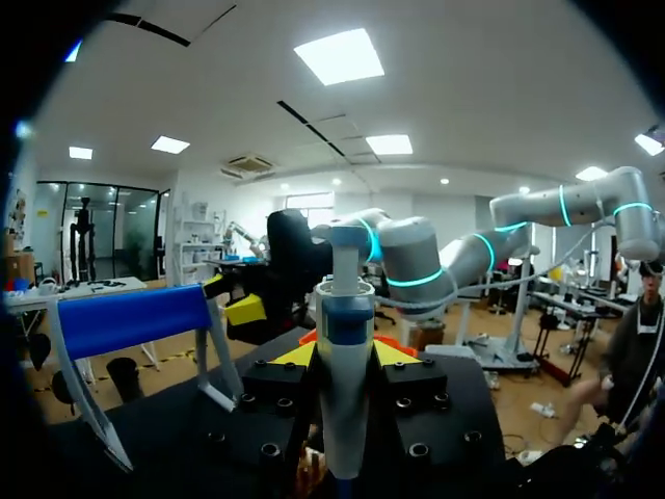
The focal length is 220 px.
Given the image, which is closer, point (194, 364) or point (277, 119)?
point (194, 364)

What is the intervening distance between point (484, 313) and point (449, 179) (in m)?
2.694

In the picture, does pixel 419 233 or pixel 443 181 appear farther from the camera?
pixel 443 181

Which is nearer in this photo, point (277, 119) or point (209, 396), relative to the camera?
point (209, 396)

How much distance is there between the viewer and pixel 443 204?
4.855 meters

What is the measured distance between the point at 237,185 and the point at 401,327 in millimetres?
4783

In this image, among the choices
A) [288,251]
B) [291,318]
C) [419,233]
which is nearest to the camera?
[288,251]

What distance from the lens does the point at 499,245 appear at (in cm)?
41.6

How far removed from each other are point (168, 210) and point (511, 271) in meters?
7.719

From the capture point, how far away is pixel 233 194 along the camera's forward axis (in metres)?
4.836

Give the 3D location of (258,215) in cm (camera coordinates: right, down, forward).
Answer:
(-233.3, -122.6, 568.0)

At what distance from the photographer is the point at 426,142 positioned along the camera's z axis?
105.73 inches

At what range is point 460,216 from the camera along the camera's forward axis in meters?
4.728

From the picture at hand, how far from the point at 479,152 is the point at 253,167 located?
13.451ft

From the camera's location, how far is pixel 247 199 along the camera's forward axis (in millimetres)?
5292

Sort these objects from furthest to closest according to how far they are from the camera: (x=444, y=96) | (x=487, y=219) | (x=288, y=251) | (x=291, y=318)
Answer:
(x=487, y=219)
(x=444, y=96)
(x=291, y=318)
(x=288, y=251)

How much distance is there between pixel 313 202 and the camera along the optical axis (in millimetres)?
5822

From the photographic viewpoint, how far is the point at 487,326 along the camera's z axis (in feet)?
9.293

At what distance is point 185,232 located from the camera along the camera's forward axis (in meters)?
3.680

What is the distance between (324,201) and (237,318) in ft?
18.930

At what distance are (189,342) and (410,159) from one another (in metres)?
4.153

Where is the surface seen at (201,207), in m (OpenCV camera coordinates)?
(-2.958, -1.103, 3.820)

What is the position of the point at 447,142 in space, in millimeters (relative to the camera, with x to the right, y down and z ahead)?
(1480, -1667, 2562)
